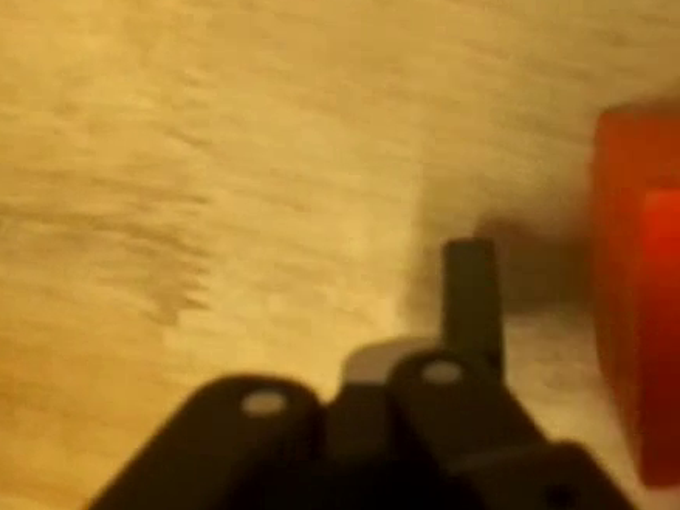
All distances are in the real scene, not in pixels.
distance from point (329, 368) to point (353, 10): 6.0 cm
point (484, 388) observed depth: 12.1 cm
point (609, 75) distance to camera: 16.1 cm
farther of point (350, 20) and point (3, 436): point (3, 436)
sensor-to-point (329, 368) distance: 19.3 cm
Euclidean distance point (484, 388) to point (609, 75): 6.1 cm
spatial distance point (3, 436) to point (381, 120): 10.0 cm
